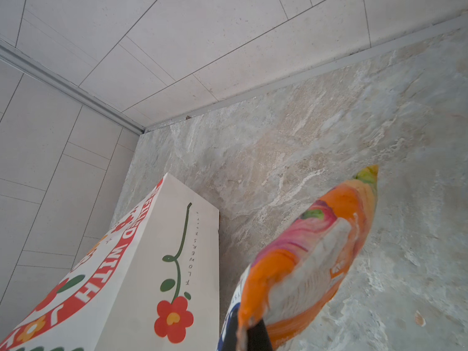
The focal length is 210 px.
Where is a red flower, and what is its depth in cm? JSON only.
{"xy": [172, 323], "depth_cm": 20.6}
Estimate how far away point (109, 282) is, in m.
0.196
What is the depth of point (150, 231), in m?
0.248
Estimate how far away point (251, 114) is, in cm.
40.8
